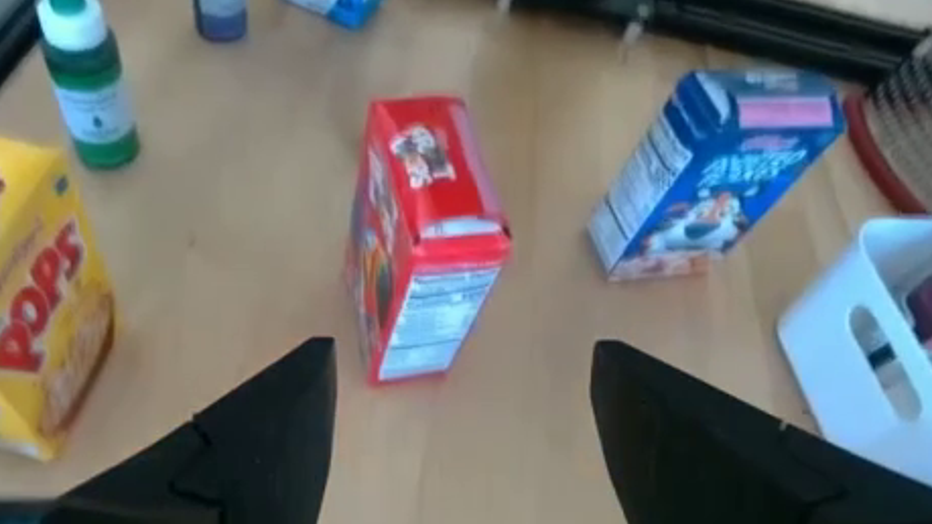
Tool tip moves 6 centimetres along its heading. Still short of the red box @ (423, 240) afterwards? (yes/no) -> yes
